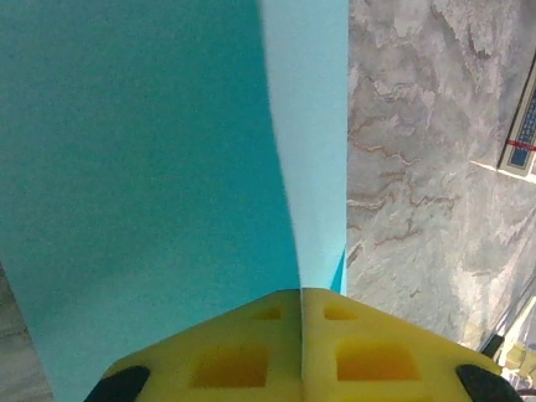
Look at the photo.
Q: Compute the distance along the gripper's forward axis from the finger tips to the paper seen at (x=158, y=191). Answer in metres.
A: 0.013 metres
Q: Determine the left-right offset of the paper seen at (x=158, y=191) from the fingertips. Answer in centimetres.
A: Left 2.8 centimetres
